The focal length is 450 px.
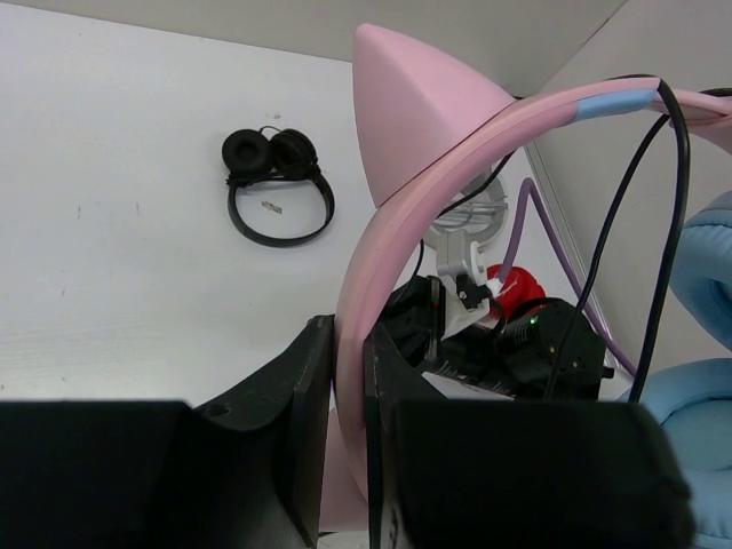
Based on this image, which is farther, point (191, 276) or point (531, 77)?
point (531, 77)

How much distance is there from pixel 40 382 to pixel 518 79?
0.994 meters

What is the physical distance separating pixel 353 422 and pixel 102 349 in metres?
0.463

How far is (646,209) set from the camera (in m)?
0.797

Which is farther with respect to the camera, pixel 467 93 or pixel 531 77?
pixel 531 77

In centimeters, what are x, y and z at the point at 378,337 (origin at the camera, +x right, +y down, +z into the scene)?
(0.3, 1.6, 12.5)

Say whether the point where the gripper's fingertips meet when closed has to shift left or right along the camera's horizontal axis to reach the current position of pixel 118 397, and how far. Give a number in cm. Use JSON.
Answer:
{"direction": "left", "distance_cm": 26.1}

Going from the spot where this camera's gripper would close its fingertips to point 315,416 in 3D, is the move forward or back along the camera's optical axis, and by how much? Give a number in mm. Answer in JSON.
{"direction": "back", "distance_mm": 47}

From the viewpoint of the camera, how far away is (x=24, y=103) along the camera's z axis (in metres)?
0.559

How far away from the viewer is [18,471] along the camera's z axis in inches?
1.24

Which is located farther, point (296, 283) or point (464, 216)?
point (464, 216)

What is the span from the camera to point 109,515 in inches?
1.17

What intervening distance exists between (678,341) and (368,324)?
2.724ft

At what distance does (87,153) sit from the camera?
1.859 feet

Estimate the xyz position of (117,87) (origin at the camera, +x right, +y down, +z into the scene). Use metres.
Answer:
(-0.346, -0.266, 0.618)

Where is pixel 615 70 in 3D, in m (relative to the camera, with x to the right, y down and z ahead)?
(0.471, -0.393, 0.839)

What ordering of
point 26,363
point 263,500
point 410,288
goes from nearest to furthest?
1. point 263,500
2. point 410,288
3. point 26,363

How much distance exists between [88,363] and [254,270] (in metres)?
0.217

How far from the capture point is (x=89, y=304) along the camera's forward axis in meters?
0.503

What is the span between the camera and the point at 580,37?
2.885 ft

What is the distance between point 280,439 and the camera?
2.57 inches

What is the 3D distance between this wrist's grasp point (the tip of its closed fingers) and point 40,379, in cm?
46.1

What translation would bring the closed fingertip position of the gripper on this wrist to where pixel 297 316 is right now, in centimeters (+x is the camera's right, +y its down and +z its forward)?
(-8.4, 3.3, 44.7)

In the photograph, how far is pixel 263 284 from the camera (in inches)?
23.41

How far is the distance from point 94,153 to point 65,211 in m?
0.089

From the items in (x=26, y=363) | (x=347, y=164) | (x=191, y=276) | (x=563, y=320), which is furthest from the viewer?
(x=347, y=164)

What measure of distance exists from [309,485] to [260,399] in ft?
0.082
